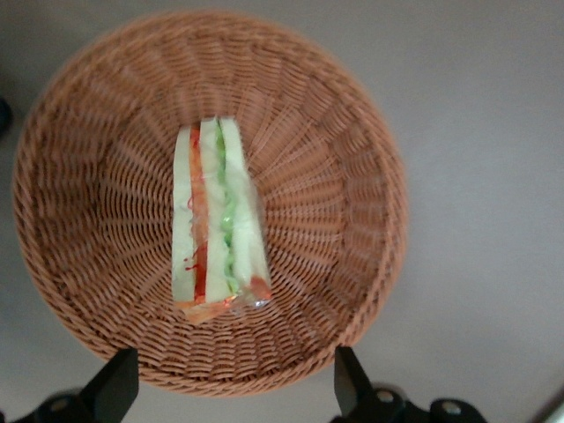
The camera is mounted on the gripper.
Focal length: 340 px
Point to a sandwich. (218,221)
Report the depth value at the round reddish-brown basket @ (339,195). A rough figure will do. About 0.29 meters.
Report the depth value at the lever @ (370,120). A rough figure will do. I can't spot any lever.
